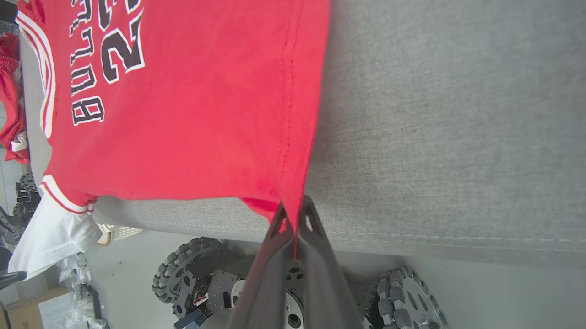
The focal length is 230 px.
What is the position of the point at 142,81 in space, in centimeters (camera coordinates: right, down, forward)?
(-11.3, -6.2, 16.8)

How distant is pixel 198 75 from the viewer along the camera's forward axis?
0.148 meters

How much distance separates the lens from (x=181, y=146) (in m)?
0.159

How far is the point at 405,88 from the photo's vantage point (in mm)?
97

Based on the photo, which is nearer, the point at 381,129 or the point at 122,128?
the point at 381,129

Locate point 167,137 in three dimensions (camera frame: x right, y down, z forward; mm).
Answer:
(-90, -19, 164)

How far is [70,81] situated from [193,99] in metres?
0.189

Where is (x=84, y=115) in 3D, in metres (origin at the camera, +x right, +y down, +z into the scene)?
(-0.203, -0.047, 0.215)

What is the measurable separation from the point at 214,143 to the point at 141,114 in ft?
0.247

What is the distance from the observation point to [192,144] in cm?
15.5

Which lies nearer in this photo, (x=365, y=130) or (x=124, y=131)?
(x=365, y=130)

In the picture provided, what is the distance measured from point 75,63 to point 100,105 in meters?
0.071

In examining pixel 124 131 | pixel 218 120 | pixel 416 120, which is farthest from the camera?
pixel 124 131

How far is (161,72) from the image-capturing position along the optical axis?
0.159 metres

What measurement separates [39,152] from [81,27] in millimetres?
254

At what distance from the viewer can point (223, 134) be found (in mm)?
144

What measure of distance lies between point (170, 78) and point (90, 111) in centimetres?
11.9

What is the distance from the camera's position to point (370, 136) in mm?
110

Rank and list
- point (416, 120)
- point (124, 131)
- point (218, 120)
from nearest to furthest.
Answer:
1. point (416, 120)
2. point (218, 120)
3. point (124, 131)

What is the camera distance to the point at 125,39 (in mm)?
174

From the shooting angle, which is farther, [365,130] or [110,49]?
[110,49]

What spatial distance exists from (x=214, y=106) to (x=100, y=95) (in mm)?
138

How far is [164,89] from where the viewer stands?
161 millimetres
